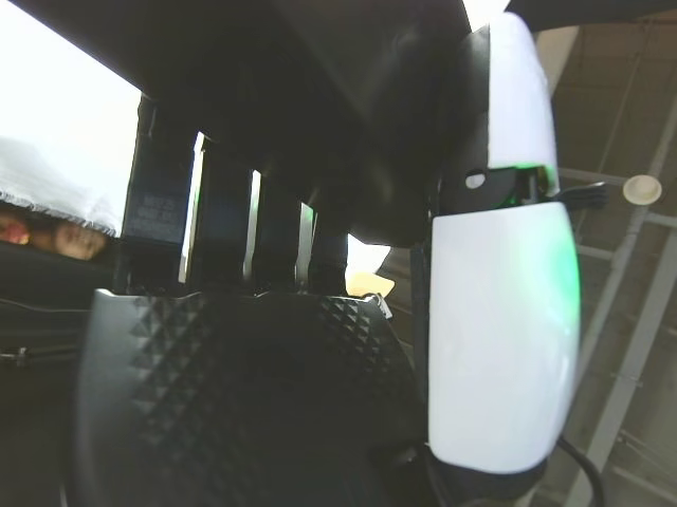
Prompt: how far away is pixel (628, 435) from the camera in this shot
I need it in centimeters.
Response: 204.6

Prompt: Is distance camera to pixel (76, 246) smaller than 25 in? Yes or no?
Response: Yes

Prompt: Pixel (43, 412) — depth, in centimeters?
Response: 43.7

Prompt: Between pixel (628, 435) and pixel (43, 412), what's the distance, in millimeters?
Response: 2729

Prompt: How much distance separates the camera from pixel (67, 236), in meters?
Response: 0.319

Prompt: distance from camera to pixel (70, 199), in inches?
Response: 12.2

